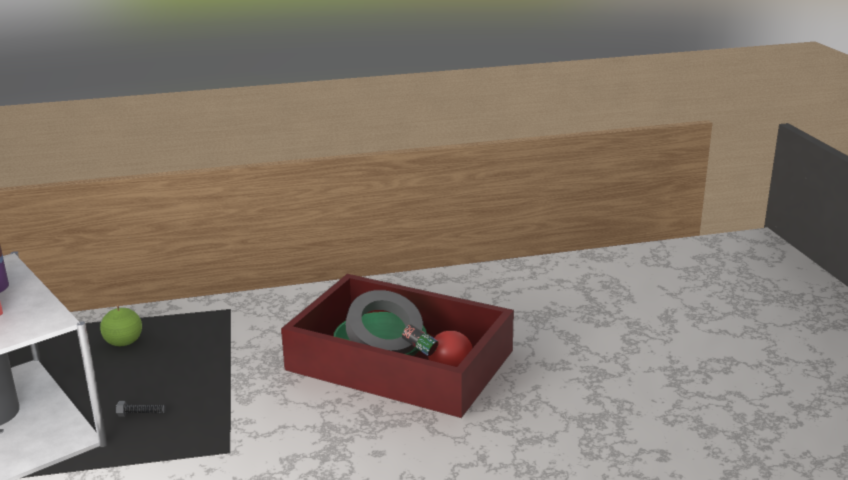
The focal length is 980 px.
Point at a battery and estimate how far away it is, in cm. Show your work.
Pixel: (420, 339)
Opposite edges: (405, 330), (435, 350)
Span in the image = sqrt((435 - 405)**2 + (350 - 330)**2) = 36 px
Actual span ~ 5.4 cm
Depth = focal length * actual span / span in the image = 980 * 5.4 / 36 = 147.0 cm
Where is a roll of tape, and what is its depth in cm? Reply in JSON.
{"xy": [386, 303], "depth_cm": 152.8}
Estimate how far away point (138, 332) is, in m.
1.578
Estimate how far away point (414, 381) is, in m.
1.408
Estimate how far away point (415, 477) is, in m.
1.279
